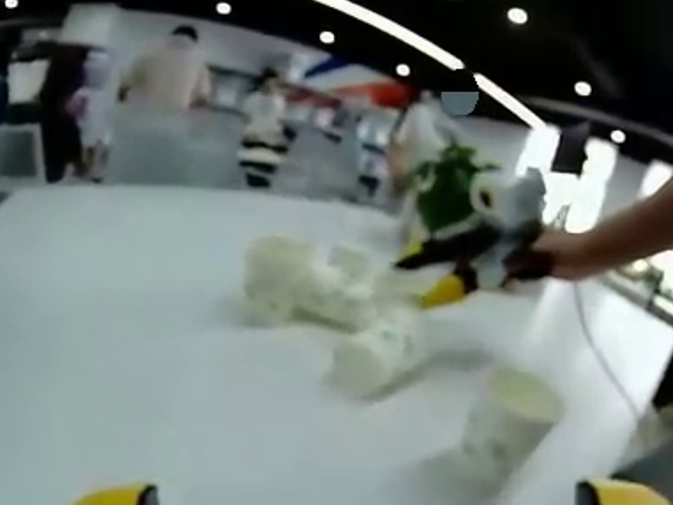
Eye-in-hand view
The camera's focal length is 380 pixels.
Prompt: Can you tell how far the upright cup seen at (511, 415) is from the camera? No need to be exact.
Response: Approximately 0.21m

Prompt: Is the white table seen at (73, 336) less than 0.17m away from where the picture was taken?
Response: Nope

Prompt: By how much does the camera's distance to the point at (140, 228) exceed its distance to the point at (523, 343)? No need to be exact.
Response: Approximately 0.09m

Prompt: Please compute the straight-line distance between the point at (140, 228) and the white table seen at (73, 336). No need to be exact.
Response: Approximately 0.38m

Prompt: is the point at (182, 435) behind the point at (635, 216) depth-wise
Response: Nope

